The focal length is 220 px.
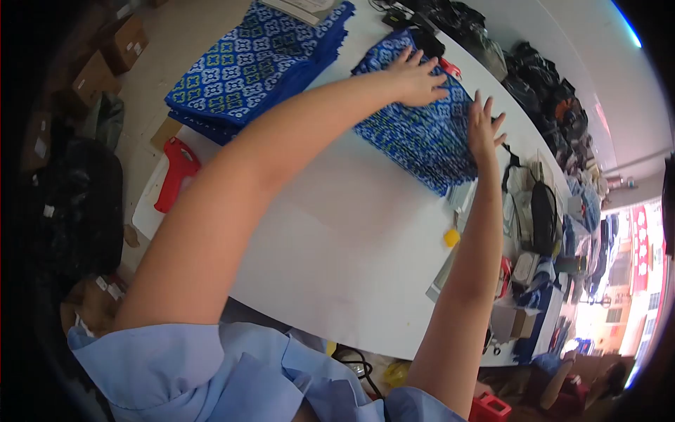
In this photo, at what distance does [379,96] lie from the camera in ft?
0.740

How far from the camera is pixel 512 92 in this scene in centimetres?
144.2

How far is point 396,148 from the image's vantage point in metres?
0.413

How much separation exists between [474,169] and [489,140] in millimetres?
63

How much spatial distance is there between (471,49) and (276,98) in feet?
5.892

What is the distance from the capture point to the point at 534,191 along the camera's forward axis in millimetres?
523

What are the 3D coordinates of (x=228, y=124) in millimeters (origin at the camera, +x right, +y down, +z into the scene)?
(-133, -91, 205)

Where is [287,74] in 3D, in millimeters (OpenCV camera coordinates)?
(-81, -177, 246)

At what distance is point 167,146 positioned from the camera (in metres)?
0.279

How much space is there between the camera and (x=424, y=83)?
269mm

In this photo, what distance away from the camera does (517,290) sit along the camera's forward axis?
505mm

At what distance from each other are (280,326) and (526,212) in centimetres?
75.0

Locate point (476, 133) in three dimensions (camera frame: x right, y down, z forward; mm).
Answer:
(218, -121, 301)

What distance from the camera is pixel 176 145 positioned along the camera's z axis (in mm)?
283

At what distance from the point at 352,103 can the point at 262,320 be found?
36.8 cm

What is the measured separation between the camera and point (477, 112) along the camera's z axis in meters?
0.310
